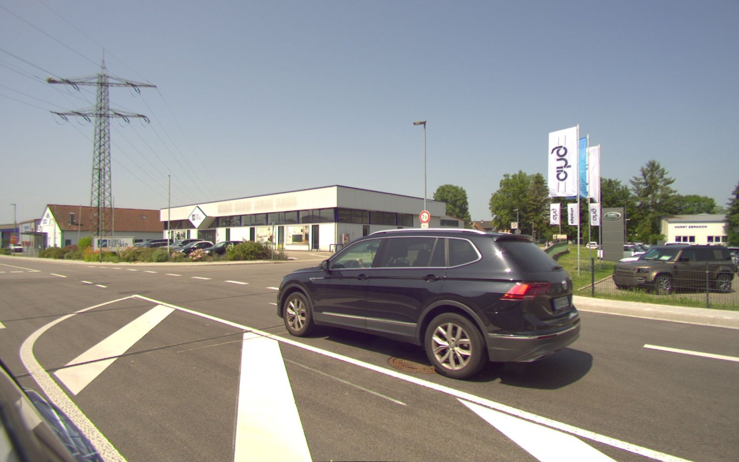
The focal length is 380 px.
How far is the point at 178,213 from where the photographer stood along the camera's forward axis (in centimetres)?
6178

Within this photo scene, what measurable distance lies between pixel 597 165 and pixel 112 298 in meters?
27.1

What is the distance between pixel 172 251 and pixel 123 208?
6144cm

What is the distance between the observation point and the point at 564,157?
68.6 ft

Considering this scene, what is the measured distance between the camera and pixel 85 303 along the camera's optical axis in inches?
340

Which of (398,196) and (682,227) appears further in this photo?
(682,227)

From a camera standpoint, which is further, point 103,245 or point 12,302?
point 103,245

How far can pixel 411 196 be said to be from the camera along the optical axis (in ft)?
157

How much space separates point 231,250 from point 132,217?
60345 mm

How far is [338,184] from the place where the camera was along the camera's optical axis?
38290mm

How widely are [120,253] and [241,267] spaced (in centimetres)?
1490

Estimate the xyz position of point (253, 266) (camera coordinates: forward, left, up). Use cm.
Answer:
(2286, 659, -216)

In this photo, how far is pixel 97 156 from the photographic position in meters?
62.1

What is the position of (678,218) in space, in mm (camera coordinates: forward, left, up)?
(72996, -59880, 2126)

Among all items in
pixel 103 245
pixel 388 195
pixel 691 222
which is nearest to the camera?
pixel 103 245

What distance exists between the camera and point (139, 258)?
2961cm

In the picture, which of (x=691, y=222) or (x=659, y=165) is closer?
(x=691, y=222)

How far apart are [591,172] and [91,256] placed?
4018 centimetres

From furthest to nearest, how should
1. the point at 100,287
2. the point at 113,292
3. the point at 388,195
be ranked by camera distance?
the point at 388,195 → the point at 100,287 → the point at 113,292

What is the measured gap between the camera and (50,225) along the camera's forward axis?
6892 cm

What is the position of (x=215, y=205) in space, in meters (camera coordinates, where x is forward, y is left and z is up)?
(53.96, 20.83, 3.29)

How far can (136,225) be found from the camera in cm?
7361

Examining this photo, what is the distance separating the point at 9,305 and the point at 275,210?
121 feet
